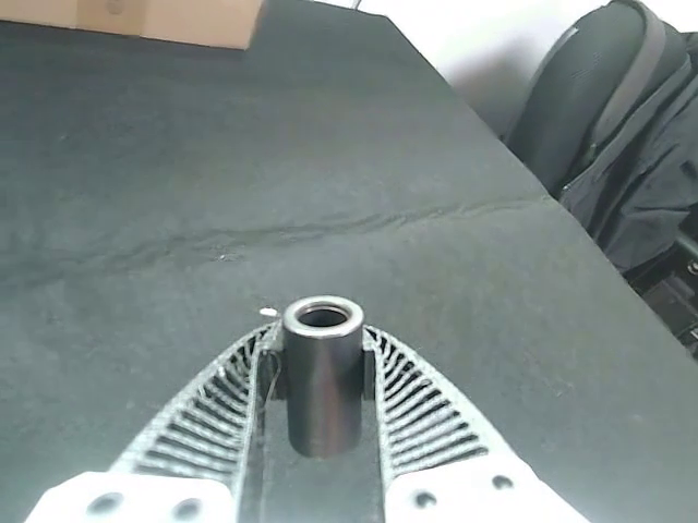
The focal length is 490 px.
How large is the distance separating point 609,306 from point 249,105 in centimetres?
32.8

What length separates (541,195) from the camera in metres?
0.487

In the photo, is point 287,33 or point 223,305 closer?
point 223,305

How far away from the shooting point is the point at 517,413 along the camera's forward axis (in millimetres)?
285

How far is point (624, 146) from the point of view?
0.730m

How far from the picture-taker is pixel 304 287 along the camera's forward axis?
282 mm

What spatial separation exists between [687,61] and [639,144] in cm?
15.6

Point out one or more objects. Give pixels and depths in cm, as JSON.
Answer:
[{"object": "upright sleeve", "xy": [322, 376], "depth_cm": 11.8}]

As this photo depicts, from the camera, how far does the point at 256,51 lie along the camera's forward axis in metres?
0.449

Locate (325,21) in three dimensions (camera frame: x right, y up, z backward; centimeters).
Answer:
(-2.2, 26.5, -56.4)

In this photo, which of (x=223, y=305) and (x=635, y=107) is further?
(x=635, y=107)

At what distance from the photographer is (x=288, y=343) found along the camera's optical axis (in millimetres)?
119

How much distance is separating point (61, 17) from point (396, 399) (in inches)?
14.44

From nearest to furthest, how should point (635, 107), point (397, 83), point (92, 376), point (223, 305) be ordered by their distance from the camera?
point (92, 376)
point (223, 305)
point (397, 83)
point (635, 107)

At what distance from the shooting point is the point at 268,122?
0.380 m

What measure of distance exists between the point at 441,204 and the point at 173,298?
0.236 metres

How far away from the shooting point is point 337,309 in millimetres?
127

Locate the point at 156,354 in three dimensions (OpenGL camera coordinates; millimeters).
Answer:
(-83, -44, -220)
